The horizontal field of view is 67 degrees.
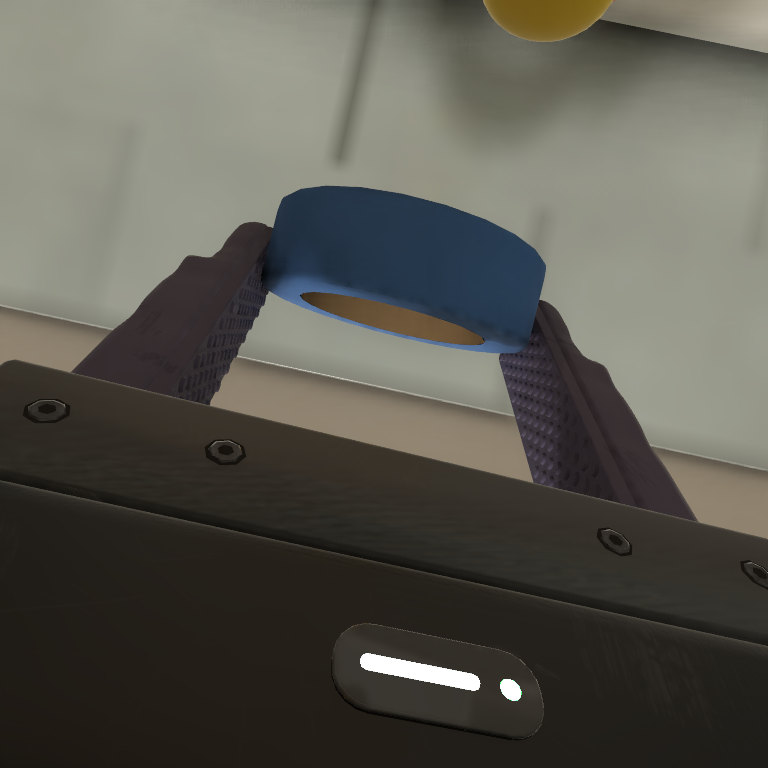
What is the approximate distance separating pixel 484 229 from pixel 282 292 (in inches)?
2.53

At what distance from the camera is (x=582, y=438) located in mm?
119

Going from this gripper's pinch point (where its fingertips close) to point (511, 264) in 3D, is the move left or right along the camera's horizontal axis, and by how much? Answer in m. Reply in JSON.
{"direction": "right", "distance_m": 0.028}

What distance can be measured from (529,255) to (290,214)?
0.06m

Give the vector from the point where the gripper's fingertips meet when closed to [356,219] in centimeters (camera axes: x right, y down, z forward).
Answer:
(-1.0, -1.1, -5.0)

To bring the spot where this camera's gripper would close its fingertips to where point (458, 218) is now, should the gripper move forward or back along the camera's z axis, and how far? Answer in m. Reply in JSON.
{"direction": "back", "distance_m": 0.051}

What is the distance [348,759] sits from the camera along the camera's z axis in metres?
0.04

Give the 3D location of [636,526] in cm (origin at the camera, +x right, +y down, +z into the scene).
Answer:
(3.4, 1.9, 7.8)

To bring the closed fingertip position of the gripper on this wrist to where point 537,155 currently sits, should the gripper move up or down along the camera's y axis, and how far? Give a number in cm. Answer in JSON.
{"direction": "up", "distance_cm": 8.2}

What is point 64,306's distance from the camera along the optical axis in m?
0.28

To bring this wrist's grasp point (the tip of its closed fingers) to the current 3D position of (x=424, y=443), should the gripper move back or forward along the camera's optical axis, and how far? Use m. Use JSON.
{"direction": "forward", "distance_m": 0.095}

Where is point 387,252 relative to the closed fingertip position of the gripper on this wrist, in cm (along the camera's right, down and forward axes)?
(-0.3, -0.2, -5.3)

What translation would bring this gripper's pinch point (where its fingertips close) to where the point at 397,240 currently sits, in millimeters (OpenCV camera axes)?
(0, -5, -53)

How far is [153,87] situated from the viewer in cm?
27.9

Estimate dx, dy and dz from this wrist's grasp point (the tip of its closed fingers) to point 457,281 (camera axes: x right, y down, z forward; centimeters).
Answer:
(1.4, 0.4, -5.1)

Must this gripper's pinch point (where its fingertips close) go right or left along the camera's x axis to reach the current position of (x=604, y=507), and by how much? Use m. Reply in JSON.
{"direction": "right", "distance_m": 0.027}

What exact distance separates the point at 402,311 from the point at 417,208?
69 millimetres

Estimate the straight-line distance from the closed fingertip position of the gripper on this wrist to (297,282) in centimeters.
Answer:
4.7

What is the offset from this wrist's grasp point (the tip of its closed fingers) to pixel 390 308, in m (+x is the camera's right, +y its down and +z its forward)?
(-0.001, 0.002, 0.014)

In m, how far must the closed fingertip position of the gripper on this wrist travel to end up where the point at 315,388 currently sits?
0.11
